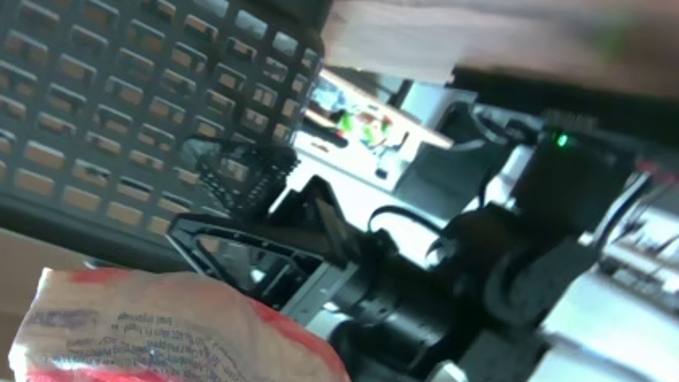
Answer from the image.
1. Find how much deeper the spot at pixel [16, 7] is than the spot at pixel [208, 290] in this image. No need to be exact. Reply in plain English.
The depth gap between the spot at pixel [208, 290] and the farther spot at pixel [16, 7] is 10 in.
2. From this vantage point, how far off is the spot at pixel [4, 231]? No need to be exact. Reply in plain English.
The distance from the camera to the spot at pixel [4, 231] is 14 in.
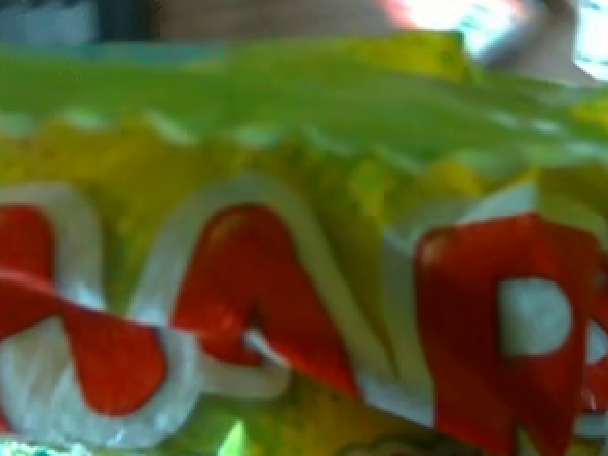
3. Find how much deeper the spot at pixel [553, 1] is than the spot at pixel [393, 391] in this image. No need to be exact. Reply in plain English.
The depth gap between the spot at pixel [393, 391] and the farther spot at pixel [553, 1] is 8 in.
4. From this vantage point, how far off is the spot at pixel [99, 11]? No need to be exact. Reply in plain English.
The distance from the camera to the spot at pixel [99, 11] is 18 in.
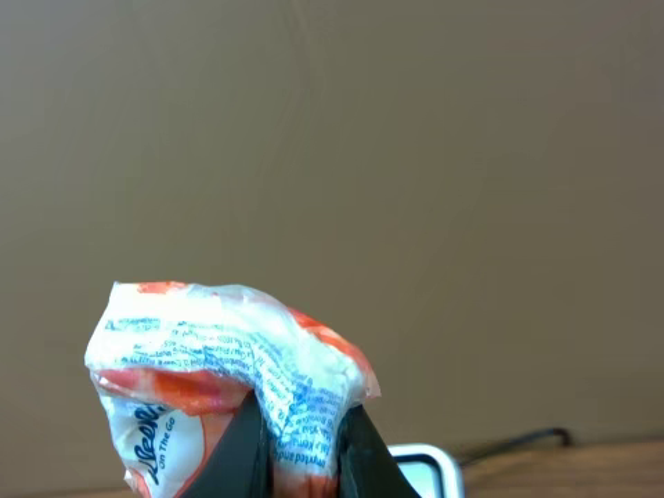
5. From this vantage point, how far off is the spot at pixel [220, 114]? No need to be exact. Reply in plain English.
The distance from the camera to the spot at pixel [220, 114] is 12 in.
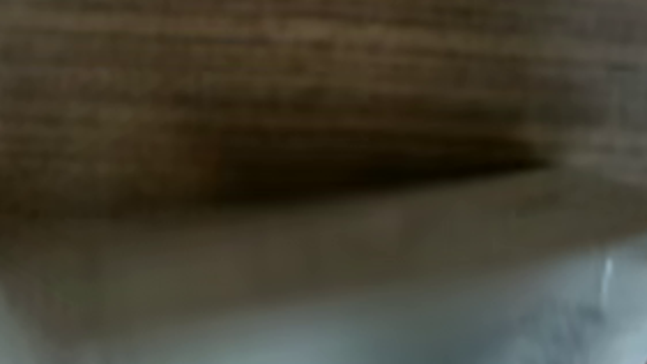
6. From this vantage point, how far off is the spot at pixel [219, 107]? No need to be exact. Reply in plain English.
The distance from the camera to the spot at pixel [219, 107] is 4 in.
